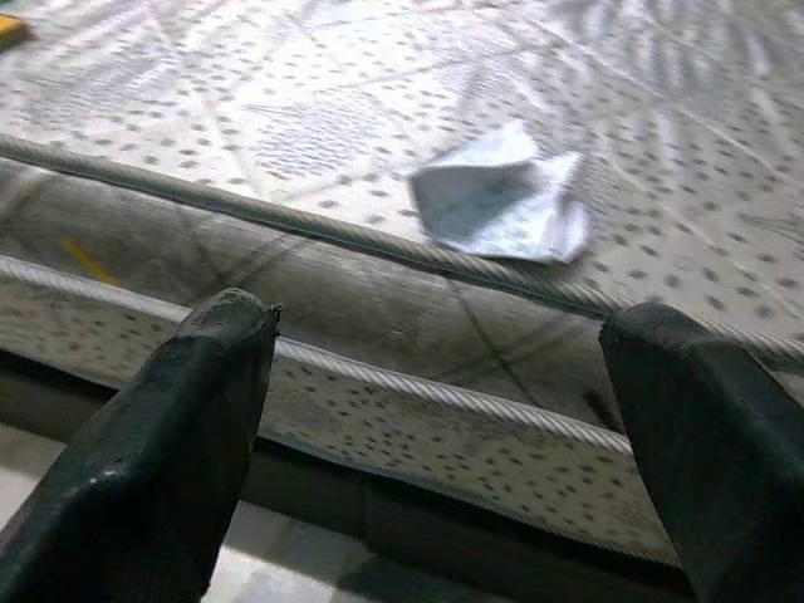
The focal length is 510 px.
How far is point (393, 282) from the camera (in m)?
0.25
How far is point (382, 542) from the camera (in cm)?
51.8
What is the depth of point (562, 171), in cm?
25.6
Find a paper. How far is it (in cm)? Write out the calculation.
Pixel: (503, 200)
Endpoints: (417, 208), (569, 188)
Size in the image = sqrt((569 - 417)**2 + (208 - 188)**2) = 153 px
Actual size ~ 7.7 cm
Distance from the camera = focal length * actual size / size in the image = 510 * 7.7 / 153 = 25.7 cm
